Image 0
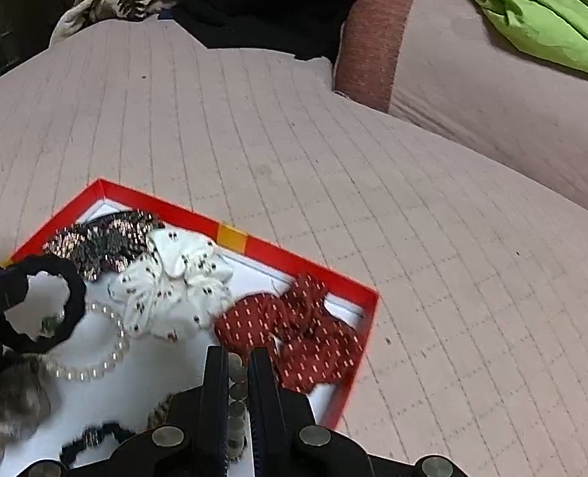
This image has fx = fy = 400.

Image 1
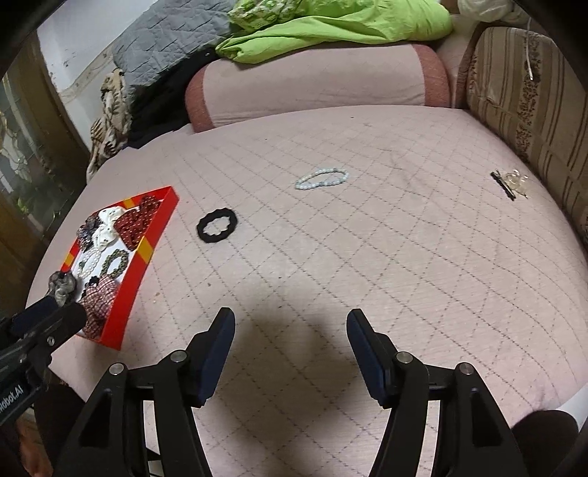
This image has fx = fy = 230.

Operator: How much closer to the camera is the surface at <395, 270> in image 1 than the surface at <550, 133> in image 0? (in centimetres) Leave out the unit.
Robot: 27.9
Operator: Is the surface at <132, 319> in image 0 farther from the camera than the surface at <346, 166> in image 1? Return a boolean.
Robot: False
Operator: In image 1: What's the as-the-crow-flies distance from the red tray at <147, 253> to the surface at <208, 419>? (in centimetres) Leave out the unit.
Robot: 22.2
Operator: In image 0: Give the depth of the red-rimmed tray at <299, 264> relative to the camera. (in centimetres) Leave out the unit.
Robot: 30.0
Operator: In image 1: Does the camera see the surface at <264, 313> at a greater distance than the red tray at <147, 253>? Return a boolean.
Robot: False
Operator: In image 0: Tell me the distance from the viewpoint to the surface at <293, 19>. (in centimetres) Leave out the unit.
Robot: 60.0
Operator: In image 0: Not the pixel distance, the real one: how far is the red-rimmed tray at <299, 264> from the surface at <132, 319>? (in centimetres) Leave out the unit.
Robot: 12.8
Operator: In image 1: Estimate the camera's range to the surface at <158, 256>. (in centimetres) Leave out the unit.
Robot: 27.2
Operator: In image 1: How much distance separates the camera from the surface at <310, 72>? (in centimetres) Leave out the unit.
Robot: 44.5
